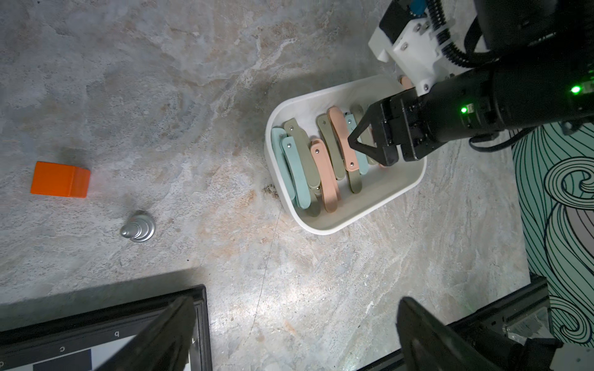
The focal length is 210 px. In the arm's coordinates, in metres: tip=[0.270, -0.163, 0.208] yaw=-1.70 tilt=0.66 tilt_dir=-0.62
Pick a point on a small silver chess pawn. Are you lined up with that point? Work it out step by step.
Small silver chess pawn: pixel (138, 226)
Going straight down, the gripper lands at: (242, 244)
Error right in the picture ≈ -0.109 m
Error up in the picture ≈ 0.027 m
Picture right, in the arm's axes = (cos(yaw), sin(yaw)) = (cos(-1.70), sin(-1.70)) = (-0.129, -0.992)
Picture up, in the arm's axes = (-sin(yaw), cos(yaw)) = (0.992, -0.129)
Move = error right · picture right + error up · picture up = -0.109 · (-0.129, -0.992) + 0.027 · (0.992, -0.129) = (0.041, 0.105) m
New position = tip + move = (0.270, -0.163) + (0.041, 0.105) = (0.311, -0.058) m
Length of the move = √(0.041² + 0.105²) = 0.113 m
Lined up (within 0.02 m)? 0.113 ≥ 0.02, so no
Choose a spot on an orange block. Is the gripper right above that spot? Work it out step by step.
Orange block: pixel (59, 179)
Going straight down, the gripper lands at: (242, 244)
Error right in the picture ≈ -0.175 m
Error up in the picture ≈ 0.071 m
Picture right, in the arm's axes = (cos(yaw), sin(yaw)) = (cos(-1.70), sin(-1.70)) = (-0.129, -0.992)
Picture up, in the arm's axes = (-sin(yaw), cos(yaw)) = (0.992, -0.129)
Move = error right · picture right + error up · picture up = -0.175 · (-0.129, -0.992) + 0.071 · (0.992, -0.129) = (0.093, 0.164) m
New position = tip + move = (0.270, -0.163) + (0.093, 0.164) = (0.363, 0.001) m
Length of the move = √(0.093² + 0.164²) = 0.189 m
Lined up (within 0.02 m)? 0.189 ≥ 0.02, so no
